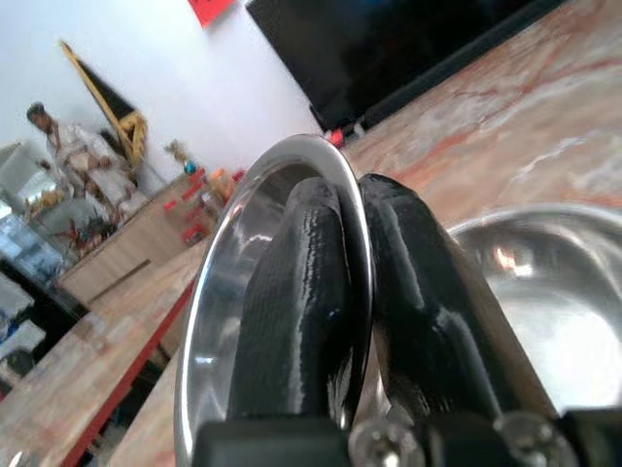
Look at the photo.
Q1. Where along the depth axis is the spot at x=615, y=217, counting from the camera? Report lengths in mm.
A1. 189 mm

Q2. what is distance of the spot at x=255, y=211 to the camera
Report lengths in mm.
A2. 173 mm

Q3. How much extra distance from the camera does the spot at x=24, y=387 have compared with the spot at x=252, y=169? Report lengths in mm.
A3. 946 mm

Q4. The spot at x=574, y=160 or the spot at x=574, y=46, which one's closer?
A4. the spot at x=574, y=160

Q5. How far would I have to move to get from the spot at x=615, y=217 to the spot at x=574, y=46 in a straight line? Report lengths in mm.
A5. 448 mm

